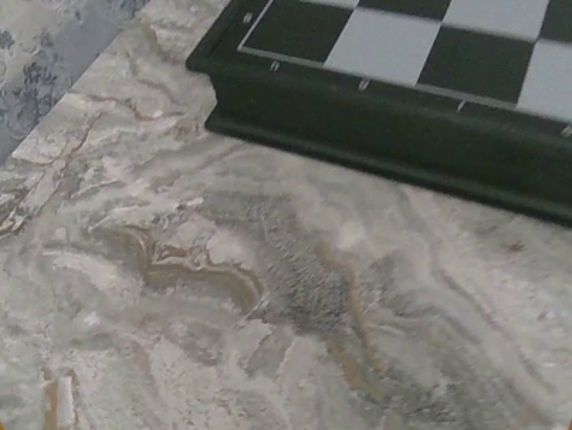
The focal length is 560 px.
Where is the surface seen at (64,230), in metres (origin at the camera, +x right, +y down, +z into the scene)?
(-0.102, 0.007, 0.255)

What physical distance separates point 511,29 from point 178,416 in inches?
8.17

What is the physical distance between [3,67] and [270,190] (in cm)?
19.1

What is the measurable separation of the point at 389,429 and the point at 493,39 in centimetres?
16.3

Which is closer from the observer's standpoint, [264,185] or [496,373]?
[496,373]

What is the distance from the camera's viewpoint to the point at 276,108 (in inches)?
9.85

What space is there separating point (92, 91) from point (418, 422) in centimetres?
23.7

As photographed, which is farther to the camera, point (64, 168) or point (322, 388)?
point (64, 168)

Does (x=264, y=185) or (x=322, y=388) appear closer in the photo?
(x=322, y=388)

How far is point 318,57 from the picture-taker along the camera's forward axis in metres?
0.242

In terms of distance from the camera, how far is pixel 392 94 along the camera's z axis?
0.225 meters

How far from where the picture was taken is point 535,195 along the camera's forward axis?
8.82 inches

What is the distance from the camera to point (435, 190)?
242mm

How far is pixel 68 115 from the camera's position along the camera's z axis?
0.298 m

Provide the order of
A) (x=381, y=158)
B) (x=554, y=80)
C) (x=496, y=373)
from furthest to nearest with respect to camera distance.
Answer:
(x=381, y=158) → (x=554, y=80) → (x=496, y=373)

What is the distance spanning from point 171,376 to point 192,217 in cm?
7.3

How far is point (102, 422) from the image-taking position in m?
0.203

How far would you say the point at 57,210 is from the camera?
26.2 centimetres

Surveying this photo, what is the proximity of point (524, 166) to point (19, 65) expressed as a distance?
0.291 metres

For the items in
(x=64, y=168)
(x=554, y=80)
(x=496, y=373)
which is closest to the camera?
(x=496, y=373)

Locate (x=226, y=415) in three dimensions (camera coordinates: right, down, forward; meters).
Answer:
(-0.022, 0.073, 0.200)

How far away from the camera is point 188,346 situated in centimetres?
21.6

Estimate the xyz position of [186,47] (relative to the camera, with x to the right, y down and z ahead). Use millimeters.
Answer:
(-57, -95, 320)
